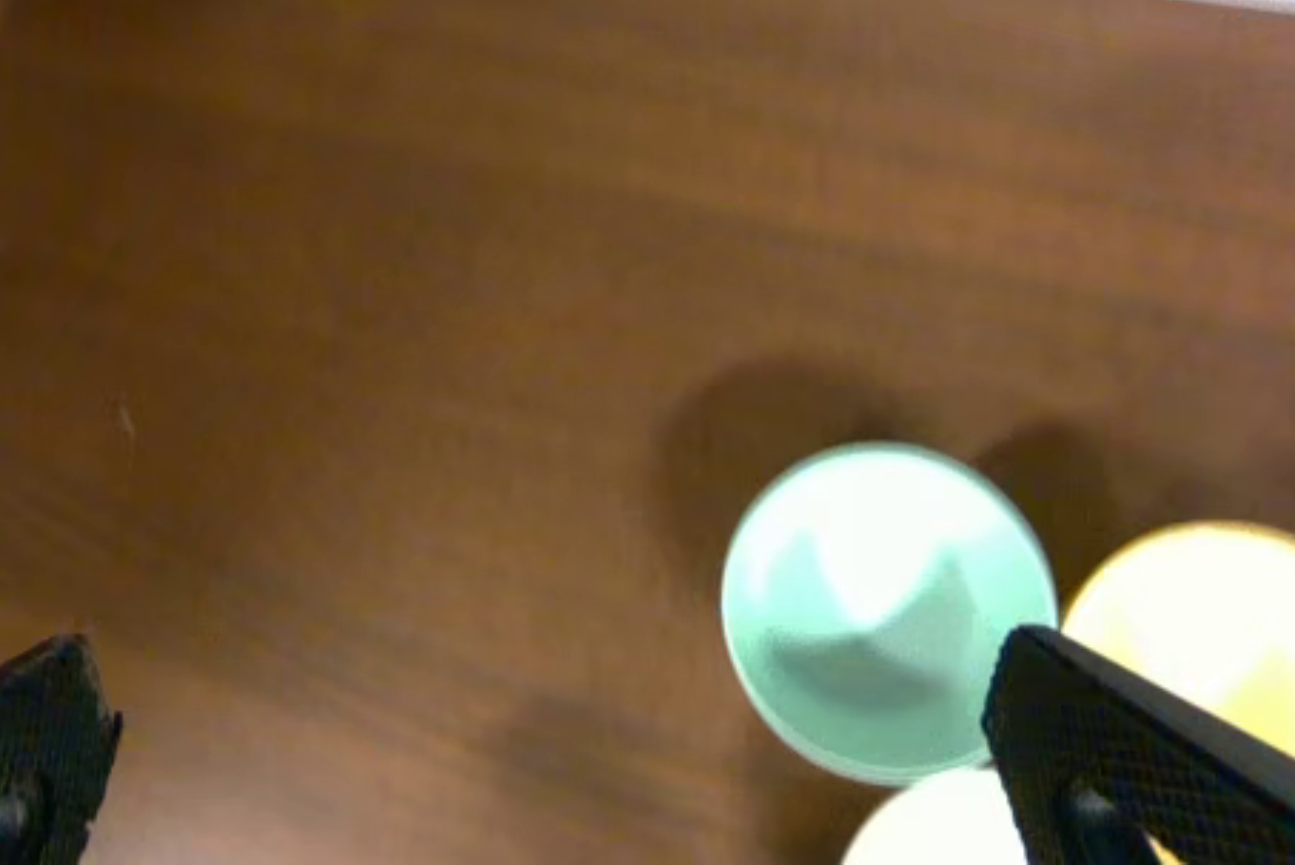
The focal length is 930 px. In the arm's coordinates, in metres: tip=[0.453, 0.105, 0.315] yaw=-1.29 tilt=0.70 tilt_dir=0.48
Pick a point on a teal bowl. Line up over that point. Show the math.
Teal bowl: at (888, 575)
Going straight down, the gripper lands at: (680, 596)
Gap right in the image ~ 0.088 m
Gap up in the image ~ 0.010 m
Image right, in the arm's axes = (cos(yaw), sin(yaw)) = (cos(-1.29), sin(-1.29)) = (0.277, -0.961)
Image up, in the arm's axes = (-sin(yaw), cos(yaw)) = (0.961, 0.277)
Move = gap right * image right + gap up * image up = 0.088 * (0.277, -0.961) + 0.010 * (0.961, 0.277) = (0.034, -0.082) m
New position = tip + move = (0.453, 0.105) + (0.034, -0.082) = (0.487, 0.023) m
Length of the move = sqrt(0.034**2 + (-0.082)**2) = 0.089 m
Already lined up (within 0.02 m)? 0.089 >= 0.02, so no
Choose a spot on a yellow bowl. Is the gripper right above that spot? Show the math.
Yellow bowl: at (1225, 606)
Going straight down, the gripper lands at: (680, 596)
Gap right in the image ~ 0.213 m
Gap up in the image ~ -0.002 m
Image right, in the arm's axes = (cos(yaw), sin(yaw)) = (cos(-1.29), sin(-1.29)) = (0.277, -0.961)
Image up, in the arm's axes = (-sin(yaw), cos(yaw)) = (0.961, 0.277)
Move = gap right * image right + gap up * image up = 0.213 * (0.277, -0.961) + (-0.002) * (0.961, 0.277) = (0.057, -0.205) m
New position = tip + move = (0.453, 0.105) + (0.057, -0.205) = (0.510, -0.100) m
Length of the move = sqrt(0.057**2 + (-0.205)**2) = 0.213 m
Lined up (within 0.02 m)? 0.213 >= 0.02, so no
